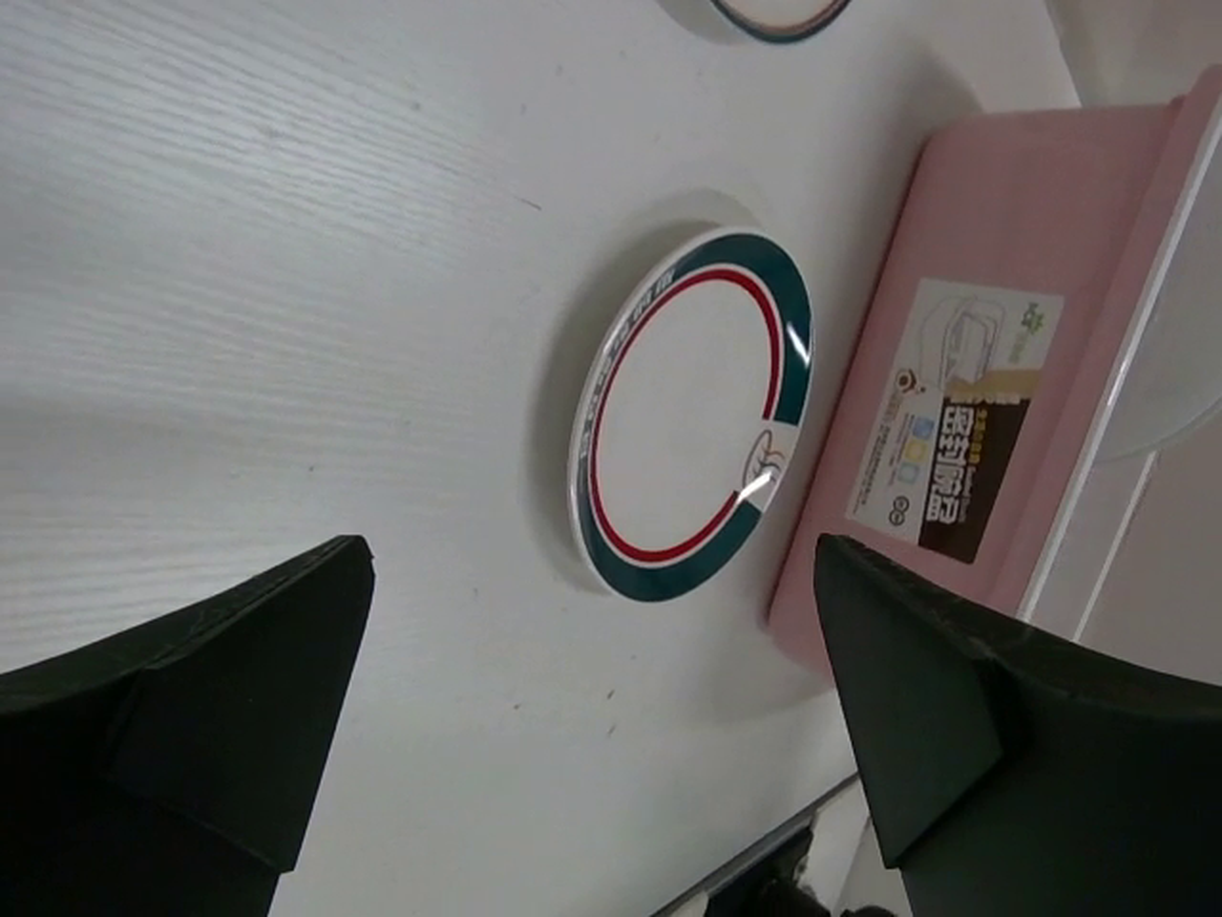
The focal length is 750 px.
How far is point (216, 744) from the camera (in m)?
0.093
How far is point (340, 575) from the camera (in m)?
0.134
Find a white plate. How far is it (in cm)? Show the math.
Location: (694, 400)
Edge pixels: (619, 593), (763, 233)
Apparent span = sqrt((763 - 619)^2 + (593 - 233)^2) = 388 px
Real span: about 17.3 cm
Depth = focal length * real span / apparent span = 750 * 17.3 / 388 = 33.4 cm
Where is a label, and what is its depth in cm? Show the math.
Location: (974, 344)
Edge pixels: (909, 542), (993, 290)
Apparent span = sqrt((993 - 909)^2 + (542 - 290)^2) = 266 px
Real span: about 14.7 cm
Depth = focal length * real span / apparent span = 750 * 14.7 / 266 = 41.4 cm
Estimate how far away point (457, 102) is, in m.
0.220
